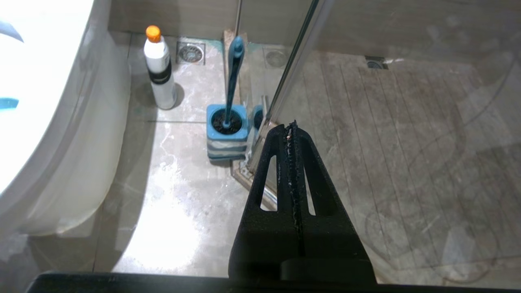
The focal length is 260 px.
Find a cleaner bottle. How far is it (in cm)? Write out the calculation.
Pixel: (156, 51)
Edge pixels: (148, 69), (171, 64)
Size in the image = sqrt((171 - 148)^2 + (69 - 64)^2) = 24 px
Real size: about 6.1 cm
Depth = focal length * real size / size in the image = 260 * 6.1 / 24 = 66.1 cm
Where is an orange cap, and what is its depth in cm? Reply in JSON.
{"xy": [152, 29], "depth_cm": 61.1}
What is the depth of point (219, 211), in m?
0.731
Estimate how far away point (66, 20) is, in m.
0.412
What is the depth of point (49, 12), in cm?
41.0
